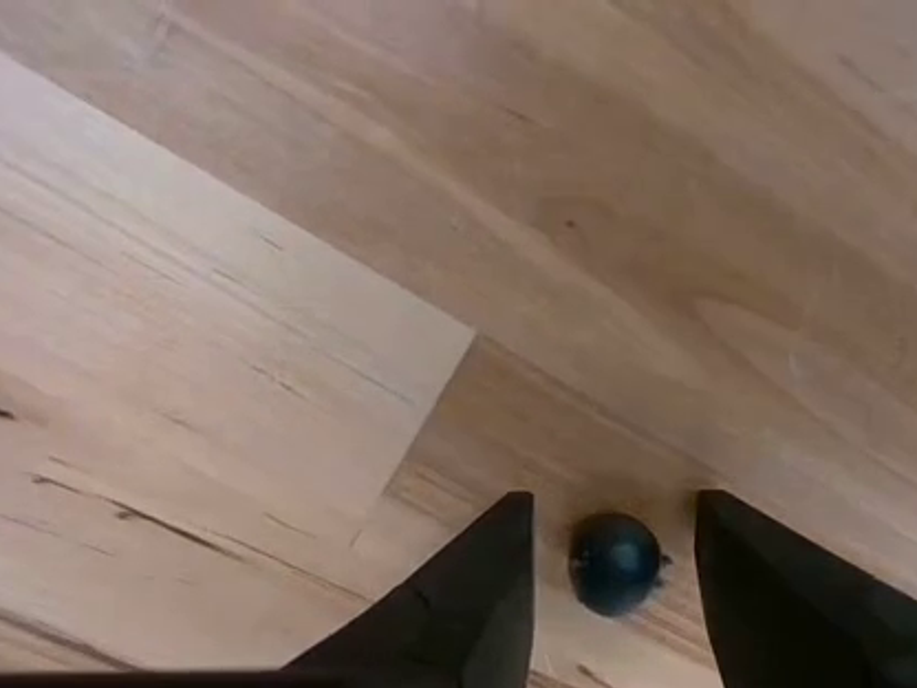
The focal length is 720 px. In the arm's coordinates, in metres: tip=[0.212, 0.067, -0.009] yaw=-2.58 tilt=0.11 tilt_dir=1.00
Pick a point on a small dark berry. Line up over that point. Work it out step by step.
Small dark berry: pixel (613, 563)
Where the gripper would land: (624, 512)
Error right in the image ≈ -0.001 m
Error up in the image ≈ -0.008 m
Image right, in the arm's axes = (cos(yaw), sin(yaw)) = (cos(-2.58), sin(-2.58)) = (-0.846, -0.533)
Image up, in the arm's axes = (-sin(yaw), cos(yaw)) = (0.533, -0.846)
Move = error right × image right + error up × image up = -0.001 × (-0.846, -0.533) + (-0.008) × (0.533, -0.846) = (-0.003, 0.007) m
New position = tip + move = (0.212, 0.067) + (-0.003, 0.007) = (0.209, 0.074) m
Length of the move = √((-0.003)² + 0.007²) = 0.008 m
Lined up already (within 0.02 m)? 0.008 < 0.02, so yes
